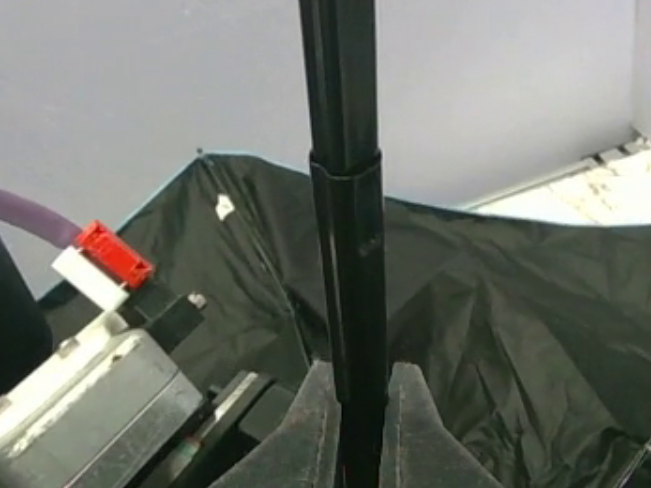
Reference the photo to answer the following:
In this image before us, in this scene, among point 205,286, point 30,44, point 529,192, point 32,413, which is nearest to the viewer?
point 32,413

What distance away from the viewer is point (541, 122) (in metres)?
0.764

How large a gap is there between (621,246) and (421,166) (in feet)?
0.962

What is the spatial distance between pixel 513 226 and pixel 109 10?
36.1 cm

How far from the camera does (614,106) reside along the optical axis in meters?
0.775

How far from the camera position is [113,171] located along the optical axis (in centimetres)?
69.0

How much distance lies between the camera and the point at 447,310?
0.481m

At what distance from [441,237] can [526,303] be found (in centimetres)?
10.6

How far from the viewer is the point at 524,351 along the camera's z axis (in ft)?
1.406

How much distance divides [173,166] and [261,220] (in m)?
0.180

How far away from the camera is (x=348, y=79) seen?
79mm

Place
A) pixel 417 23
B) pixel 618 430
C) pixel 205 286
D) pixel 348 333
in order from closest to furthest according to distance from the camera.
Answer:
pixel 348 333, pixel 618 430, pixel 205 286, pixel 417 23

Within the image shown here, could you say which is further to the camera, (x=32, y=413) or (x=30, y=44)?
(x=30, y=44)

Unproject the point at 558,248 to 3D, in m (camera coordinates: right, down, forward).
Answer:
(0.169, 0.003, 0.523)

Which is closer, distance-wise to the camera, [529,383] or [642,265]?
[529,383]

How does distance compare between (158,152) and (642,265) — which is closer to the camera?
(642,265)

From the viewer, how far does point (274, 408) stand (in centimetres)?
22.4

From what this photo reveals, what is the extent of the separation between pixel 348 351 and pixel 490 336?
36.5 cm

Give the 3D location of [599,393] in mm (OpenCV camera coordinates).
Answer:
(156, 85, 402)

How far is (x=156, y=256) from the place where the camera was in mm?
564

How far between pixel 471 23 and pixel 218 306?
1.200 feet

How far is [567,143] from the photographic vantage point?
0.789 metres

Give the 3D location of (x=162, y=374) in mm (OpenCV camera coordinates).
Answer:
(-39, 31, 180)
